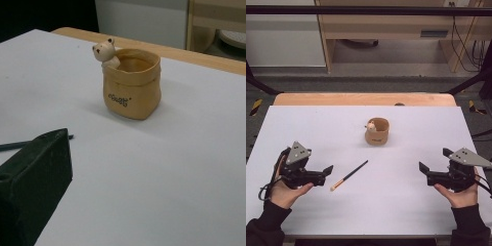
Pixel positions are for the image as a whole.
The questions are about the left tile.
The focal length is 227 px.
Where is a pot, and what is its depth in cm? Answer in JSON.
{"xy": [132, 86], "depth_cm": 28.3}
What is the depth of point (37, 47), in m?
0.538
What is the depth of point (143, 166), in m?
0.261
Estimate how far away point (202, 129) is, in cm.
30.3
